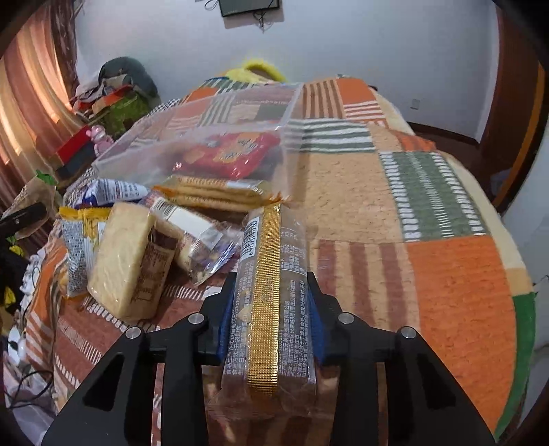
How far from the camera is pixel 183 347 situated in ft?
0.202

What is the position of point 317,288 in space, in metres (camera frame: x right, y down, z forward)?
(0.024, 0.030, 0.100)

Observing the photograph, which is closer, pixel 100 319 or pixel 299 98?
pixel 100 319

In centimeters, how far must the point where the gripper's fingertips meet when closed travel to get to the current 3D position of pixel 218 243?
4.9

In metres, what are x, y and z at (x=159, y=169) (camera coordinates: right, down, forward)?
(-0.118, -0.063, 0.203)

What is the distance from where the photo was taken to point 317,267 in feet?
0.446

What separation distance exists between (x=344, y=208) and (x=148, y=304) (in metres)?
0.168

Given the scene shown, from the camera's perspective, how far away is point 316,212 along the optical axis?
0.174 metres

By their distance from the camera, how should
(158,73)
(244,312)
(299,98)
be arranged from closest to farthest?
(244,312) < (299,98) < (158,73)

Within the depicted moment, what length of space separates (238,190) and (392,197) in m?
0.133

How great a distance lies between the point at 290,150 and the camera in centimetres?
17.5

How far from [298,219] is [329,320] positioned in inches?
2.69

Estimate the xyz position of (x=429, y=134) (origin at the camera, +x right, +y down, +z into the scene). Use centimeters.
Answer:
(141.3, -82.3, 132.6)

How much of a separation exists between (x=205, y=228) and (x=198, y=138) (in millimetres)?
79

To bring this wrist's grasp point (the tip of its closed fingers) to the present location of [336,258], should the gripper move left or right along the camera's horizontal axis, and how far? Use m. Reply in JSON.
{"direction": "right", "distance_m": 0.046}

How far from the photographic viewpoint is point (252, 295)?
9.1 centimetres

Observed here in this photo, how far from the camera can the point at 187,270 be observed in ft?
0.451

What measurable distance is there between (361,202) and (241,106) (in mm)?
224

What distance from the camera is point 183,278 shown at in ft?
0.471

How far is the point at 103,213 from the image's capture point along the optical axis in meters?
0.139

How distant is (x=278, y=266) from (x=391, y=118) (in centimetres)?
51.4

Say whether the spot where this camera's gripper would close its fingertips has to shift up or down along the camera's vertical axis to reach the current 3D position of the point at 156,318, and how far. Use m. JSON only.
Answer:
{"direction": "down", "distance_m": 0.026}

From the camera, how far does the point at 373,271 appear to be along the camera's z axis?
12.6 cm

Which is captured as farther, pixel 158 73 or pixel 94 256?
pixel 158 73

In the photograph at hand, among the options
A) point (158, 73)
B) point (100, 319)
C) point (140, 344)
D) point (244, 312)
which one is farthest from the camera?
point (158, 73)

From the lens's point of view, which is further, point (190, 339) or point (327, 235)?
point (327, 235)

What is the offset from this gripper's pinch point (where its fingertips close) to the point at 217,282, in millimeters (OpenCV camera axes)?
(-36, 0, 9)
